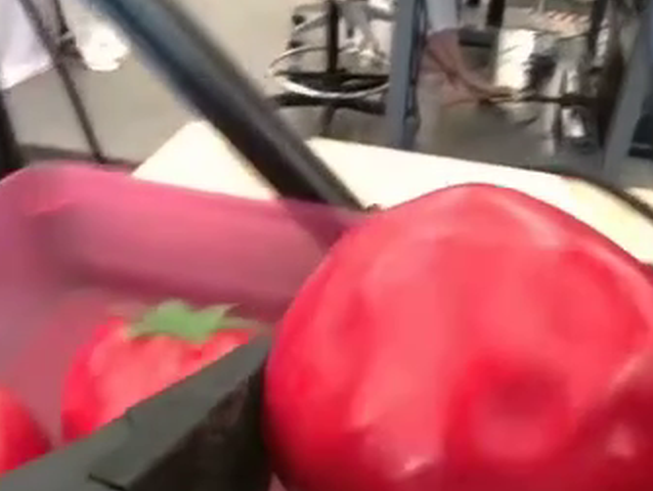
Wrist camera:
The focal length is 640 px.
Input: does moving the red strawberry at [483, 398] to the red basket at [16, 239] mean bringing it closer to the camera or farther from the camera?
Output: farther
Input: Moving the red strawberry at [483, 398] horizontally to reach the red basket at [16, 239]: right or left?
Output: left
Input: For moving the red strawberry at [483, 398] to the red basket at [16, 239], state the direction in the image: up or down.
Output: up
